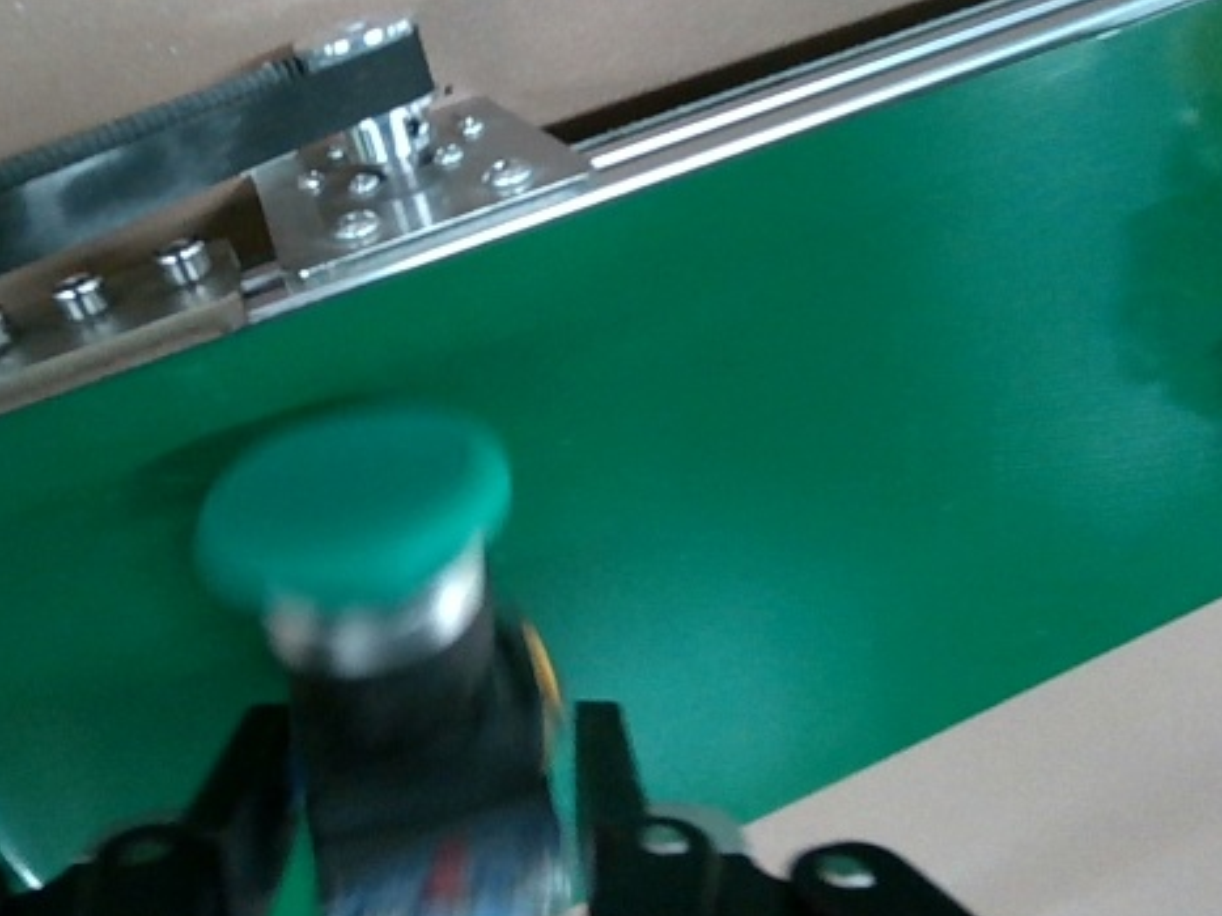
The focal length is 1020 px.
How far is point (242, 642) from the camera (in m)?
0.164
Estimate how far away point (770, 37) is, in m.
0.225
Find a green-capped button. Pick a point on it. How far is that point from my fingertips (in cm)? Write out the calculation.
Where the fingertips would meet: at (436, 758), depth ~ 16.4 cm
Green-capped button: at (338, 514), depth ~ 14.2 cm
Ahead = object depth - fingertip depth = 14.2 - 16.4 = -2.2 cm
Right of the fingertips ~ -1.2 cm
Down from the fingertips ~ -4.3 cm
Total distance = sqrt(ahead**2 + right**2 + down**2) = sqrt((-2.2)**2 + (-1.2)**2 + (-4.3)**2) = 5.0 cm
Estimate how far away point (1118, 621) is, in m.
0.229
